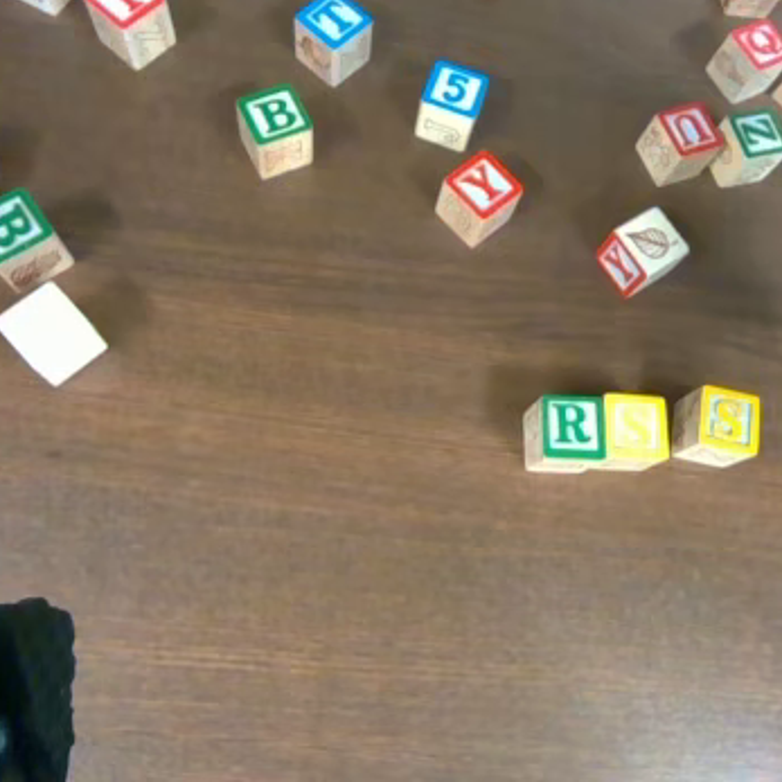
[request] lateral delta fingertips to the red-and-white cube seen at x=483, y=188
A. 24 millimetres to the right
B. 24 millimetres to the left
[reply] A
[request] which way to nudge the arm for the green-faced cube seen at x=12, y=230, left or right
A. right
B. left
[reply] B
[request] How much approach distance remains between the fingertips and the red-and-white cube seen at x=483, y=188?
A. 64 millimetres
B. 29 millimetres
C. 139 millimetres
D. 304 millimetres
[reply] D
